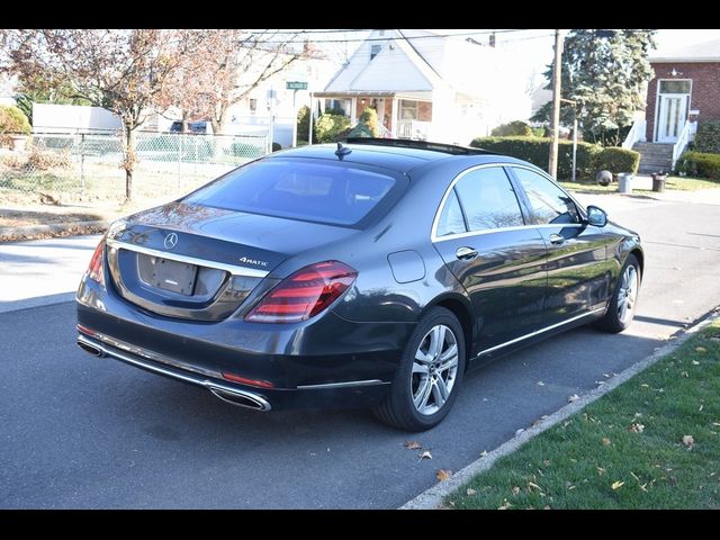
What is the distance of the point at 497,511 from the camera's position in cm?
364

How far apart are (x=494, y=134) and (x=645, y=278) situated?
3467cm

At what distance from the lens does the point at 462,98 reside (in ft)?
149

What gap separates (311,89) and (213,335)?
43205mm

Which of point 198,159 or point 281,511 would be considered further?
point 198,159

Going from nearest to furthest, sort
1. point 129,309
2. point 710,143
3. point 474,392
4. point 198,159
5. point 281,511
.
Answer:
point 281,511, point 129,309, point 474,392, point 198,159, point 710,143

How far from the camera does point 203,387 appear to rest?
422cm

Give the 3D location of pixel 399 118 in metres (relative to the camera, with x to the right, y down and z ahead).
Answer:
(2.15, -8.13, 43.75)

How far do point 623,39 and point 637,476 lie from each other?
35695mm

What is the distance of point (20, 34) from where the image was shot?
13.2 metres

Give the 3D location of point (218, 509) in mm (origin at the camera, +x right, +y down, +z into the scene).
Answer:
(-648, 1098, 3738)

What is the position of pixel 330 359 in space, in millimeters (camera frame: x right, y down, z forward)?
(-154, 462, 4207)

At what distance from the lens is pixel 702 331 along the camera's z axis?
7238mm

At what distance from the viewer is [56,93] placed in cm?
1498

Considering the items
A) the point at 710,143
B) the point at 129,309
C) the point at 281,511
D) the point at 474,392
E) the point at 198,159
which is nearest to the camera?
the point at 281,511

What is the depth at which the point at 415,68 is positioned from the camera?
42719 millimetres

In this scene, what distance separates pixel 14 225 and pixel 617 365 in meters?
9.14

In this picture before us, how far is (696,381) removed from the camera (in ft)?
18.7

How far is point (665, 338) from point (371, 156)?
12.2 ft

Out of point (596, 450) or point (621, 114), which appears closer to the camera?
point (596, 450)

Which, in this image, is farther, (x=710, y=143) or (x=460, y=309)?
(x=710, y=143)

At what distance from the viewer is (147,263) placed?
14.9ft

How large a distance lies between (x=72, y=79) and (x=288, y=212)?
10.6 m
